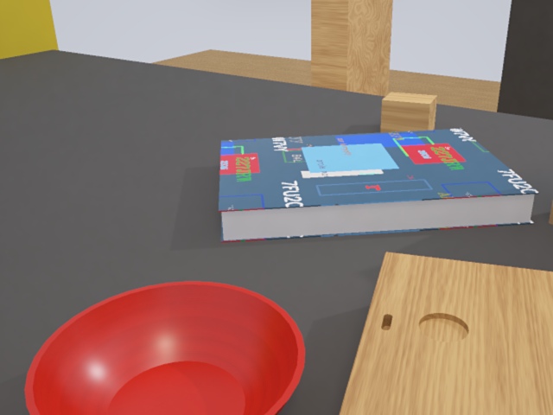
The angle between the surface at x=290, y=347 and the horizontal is 64 deg.
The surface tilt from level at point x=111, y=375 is 39 deg.
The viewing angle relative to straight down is 65 deg.
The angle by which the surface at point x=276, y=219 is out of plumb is 0 deg.
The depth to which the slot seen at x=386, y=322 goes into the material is 7 mm.
